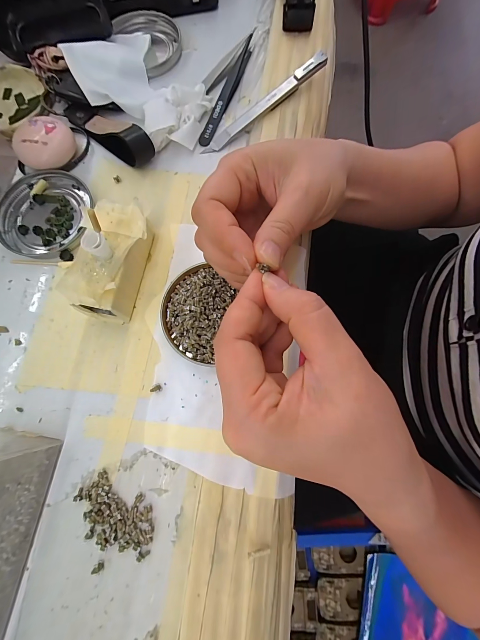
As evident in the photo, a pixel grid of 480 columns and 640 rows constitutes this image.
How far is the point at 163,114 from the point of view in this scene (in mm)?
233

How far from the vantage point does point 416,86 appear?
1464mm

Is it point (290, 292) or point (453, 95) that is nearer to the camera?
point (290, 292)

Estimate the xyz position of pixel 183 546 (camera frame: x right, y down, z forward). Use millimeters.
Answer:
(-36, 144, 172)

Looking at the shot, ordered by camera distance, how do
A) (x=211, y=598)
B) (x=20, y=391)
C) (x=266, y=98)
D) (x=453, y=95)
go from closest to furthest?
1. (x=211, y=598)
2. (x=20, y=391)
3. (x=266, y=98)
4. (x=453, y=95)

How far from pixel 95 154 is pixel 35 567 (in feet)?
1.040

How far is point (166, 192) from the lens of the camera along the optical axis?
23.9 cm

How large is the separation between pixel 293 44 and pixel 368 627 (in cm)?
72.5

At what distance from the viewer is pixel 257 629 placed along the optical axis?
0.158 meters

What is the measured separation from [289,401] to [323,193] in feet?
0.387

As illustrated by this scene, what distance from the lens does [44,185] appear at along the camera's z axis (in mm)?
236

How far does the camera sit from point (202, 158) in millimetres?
246

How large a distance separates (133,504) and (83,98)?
0.335 metres

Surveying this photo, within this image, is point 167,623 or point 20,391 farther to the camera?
point 20,391

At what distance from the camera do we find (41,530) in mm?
176

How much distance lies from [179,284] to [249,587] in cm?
19.9

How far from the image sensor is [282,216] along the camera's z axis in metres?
0.146

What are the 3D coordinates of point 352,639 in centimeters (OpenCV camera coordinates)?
(15.6, 44.2, 37.4)

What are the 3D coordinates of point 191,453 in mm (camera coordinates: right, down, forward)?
(-33, 91, 185)

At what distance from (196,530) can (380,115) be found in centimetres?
197.2

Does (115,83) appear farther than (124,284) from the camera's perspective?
Yes

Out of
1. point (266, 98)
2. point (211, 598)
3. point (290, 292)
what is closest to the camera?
point (290, 292)

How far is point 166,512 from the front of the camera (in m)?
0.178
